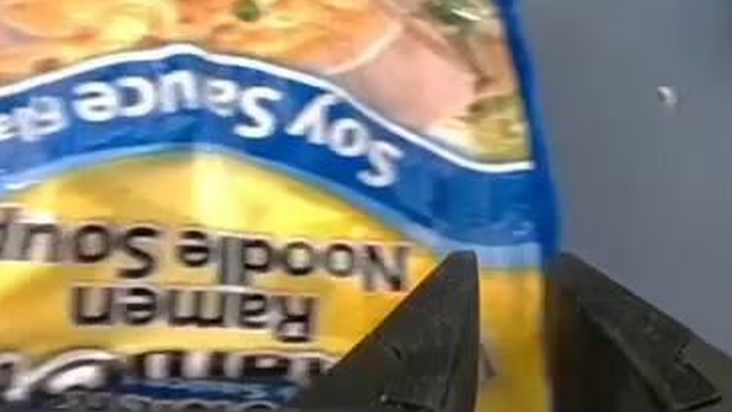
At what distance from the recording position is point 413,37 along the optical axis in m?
0.121

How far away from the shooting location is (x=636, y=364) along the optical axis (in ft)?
0.214

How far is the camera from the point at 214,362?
10.7 cm

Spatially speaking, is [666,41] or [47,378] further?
[666,41]

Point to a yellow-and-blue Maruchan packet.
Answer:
(147, 139)

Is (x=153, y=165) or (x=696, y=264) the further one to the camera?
(x=696, y=264)

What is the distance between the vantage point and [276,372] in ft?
0.355

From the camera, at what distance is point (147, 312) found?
106 mm

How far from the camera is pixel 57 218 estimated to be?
106mm

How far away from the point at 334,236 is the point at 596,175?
0.271 ft

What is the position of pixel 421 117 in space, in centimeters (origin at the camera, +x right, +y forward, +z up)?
(1.0, 11.9, 1.6)

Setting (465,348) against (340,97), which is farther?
(340,97)

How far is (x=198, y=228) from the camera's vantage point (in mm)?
109

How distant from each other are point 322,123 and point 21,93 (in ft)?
0.151

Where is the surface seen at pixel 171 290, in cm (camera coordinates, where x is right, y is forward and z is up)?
(-3.0, 10.7, -1.3)

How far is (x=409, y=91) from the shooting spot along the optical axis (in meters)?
0.119

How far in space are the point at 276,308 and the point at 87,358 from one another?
0.028 m
